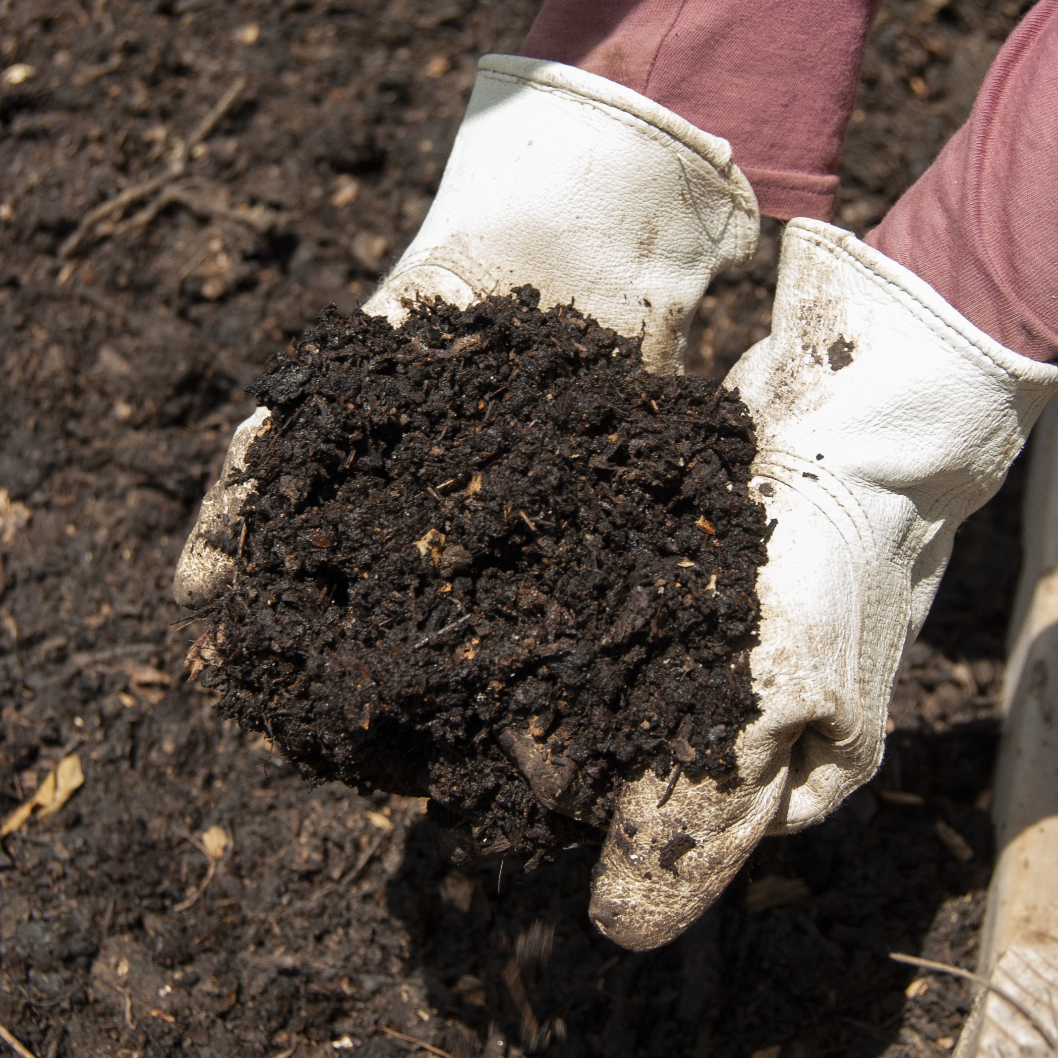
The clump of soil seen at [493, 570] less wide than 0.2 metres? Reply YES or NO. YES
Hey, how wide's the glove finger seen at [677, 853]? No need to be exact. 0.04 metres
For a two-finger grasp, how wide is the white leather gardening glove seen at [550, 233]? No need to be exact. 0.10 metres
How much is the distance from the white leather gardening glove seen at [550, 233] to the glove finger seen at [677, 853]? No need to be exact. 0.18 metres
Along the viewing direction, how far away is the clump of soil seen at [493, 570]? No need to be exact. 0.32 metres
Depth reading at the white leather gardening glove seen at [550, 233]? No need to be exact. 0.36 metres
